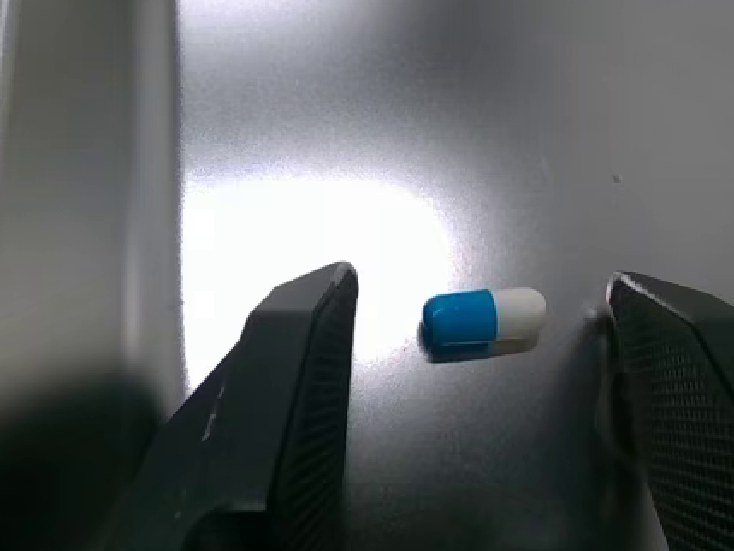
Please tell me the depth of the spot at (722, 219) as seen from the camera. 107 mm
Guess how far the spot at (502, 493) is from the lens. 91 mm
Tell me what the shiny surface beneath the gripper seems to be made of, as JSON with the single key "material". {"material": "metal"}
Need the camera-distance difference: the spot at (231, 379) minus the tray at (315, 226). -29 mm
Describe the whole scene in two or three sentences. A blue-and-white capsule lies on a shiny grey metal surface, between two dark gripper fingers with textured inner faces. A bright glare reflects off the surface to the left of the capsule, and a raised metal edge runs along the left side of the view.
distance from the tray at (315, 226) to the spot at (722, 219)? 68 mm
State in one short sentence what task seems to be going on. The gripper seems to be lining up to pick up a small capsule.
